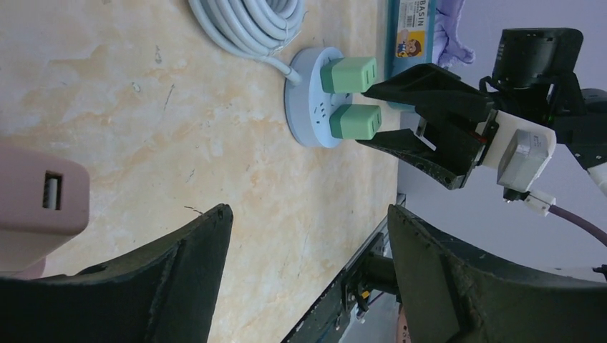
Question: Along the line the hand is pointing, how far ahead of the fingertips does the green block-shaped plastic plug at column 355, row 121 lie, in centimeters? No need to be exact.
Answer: 17

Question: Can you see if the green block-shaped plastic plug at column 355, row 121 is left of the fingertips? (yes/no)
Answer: no

